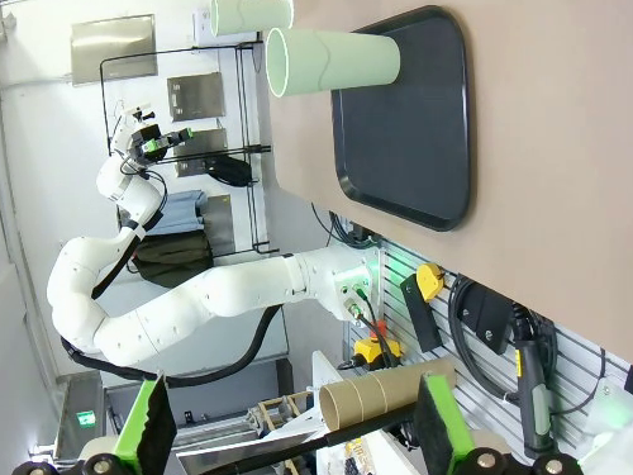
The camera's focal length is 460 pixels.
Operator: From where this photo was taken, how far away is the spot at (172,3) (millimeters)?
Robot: 3871 mm
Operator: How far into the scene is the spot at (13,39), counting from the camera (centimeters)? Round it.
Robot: 345 cm
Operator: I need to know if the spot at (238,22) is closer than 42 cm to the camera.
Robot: nope
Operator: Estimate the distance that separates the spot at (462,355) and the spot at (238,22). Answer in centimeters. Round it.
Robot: 76 cm
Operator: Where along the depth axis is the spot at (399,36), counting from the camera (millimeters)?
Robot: 551 mm
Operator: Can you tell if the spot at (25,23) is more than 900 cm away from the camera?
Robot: nope
